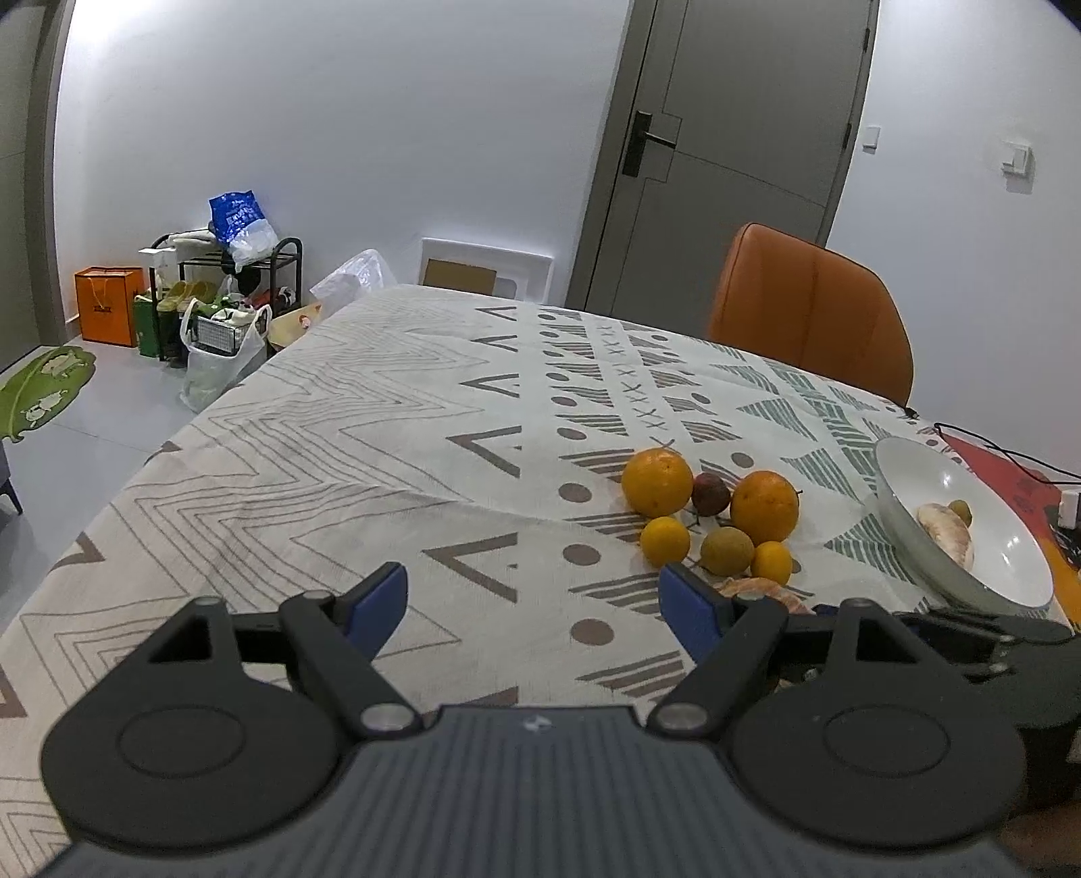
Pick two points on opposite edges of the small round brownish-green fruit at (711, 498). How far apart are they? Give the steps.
True span ~ 2.5 cm
Endpoints: (711, 473), (711, 516)
Span in pixels = 516 - 473 = 43 px
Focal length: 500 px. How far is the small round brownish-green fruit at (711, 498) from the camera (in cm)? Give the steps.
Distance = focal length * true span / span in pixels = 500 * 2.5 / 43 = 29.1 cm
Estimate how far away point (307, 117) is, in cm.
137.3
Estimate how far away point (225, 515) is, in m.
0.208
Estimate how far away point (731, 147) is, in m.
1.411
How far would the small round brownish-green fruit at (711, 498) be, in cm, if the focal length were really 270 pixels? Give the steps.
Distance = focal length * true span / span in pixels = 270 * 2.5 / 43 = 15.7 cm
